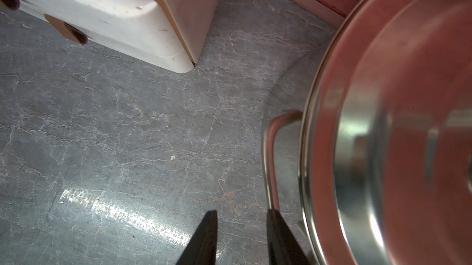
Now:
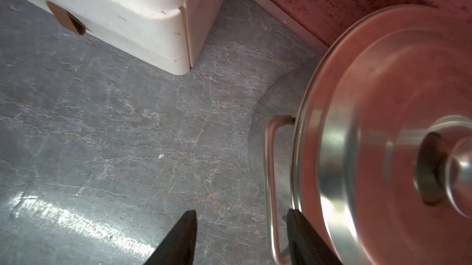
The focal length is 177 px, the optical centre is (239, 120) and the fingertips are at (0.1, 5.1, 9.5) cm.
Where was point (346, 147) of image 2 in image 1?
[371, 141]
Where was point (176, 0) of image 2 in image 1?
out of view
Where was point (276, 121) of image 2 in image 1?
[278, 121]
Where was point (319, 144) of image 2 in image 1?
[334, 140]
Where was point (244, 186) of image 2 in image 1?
[259, 183]
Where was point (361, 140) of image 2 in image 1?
[392, 131]
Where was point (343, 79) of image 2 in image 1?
[364, 59]
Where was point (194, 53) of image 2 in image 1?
[195, 48]
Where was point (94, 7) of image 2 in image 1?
[77, 14]
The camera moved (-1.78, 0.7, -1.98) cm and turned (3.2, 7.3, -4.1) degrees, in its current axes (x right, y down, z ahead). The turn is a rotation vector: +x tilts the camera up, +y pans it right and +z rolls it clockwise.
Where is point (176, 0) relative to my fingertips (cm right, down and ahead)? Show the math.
In image 1: out of view, so can't triangulate
Estimated depth: about 11.7 cm
Right of the camera: about -4.2 cm
Down from the camera: about -7.4 cm
Offset = (right, down, depth) - fingertips = (-4.2, -7.4, 11.7) - (0.1, 5.1, 9.5) = (-4.3, -12.5, 2.2) cm
Is that point where the fingertips would close? no
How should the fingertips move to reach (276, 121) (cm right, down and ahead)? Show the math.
In image 1: (278, 121)
Lens distortion: small
Without the rotation = (278, 121) rotated by (-3.2, -7.3, 4.1) degrees = (254, 133)
Disparity in x = 254 - 276 = -22 px
Pixels from centre = 254 - 239 = 15 px
Depth = (focal length * move right - pixels from centre * move ahead) / disparity = (177 * (-1.78) - 15 * (-1.98)) / (-22) = (-315.06 - (-29.7)) / (-22) = -285.36 / (-22) = 13.0 cm
Right of the camera = (x - centre x) * depth / focal length = (276 - 239) * 13.0 / 177 = 2.7 cm
Down from the camera = (y - centre y) * depth / focal length = (121 - 120) * 13.0 / 177 = 0.1 cm
Offset = (right, down, depth) - fingertips = (2.7, 0.1, 13.0) - (0.1, 5.1, 9.5) = (2.6, -5.0, 3.5) cm
Is that point where the fingertips would close? no
